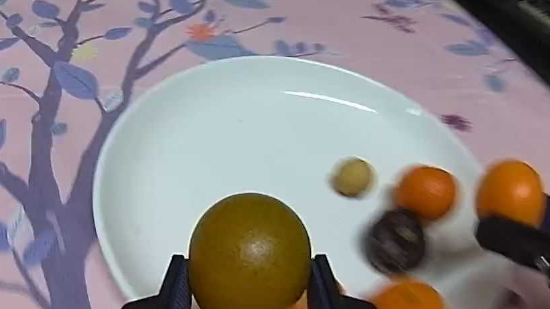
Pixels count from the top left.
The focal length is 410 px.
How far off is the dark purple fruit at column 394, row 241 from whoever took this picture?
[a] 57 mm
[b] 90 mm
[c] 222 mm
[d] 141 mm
c
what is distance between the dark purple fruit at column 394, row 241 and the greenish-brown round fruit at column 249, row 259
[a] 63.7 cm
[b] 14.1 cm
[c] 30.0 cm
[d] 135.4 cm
b
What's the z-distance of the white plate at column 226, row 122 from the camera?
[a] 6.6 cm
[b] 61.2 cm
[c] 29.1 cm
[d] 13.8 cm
c
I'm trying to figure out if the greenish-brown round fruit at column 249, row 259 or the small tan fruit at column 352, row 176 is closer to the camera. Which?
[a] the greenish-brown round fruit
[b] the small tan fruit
a
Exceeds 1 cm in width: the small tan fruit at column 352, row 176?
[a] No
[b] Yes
b
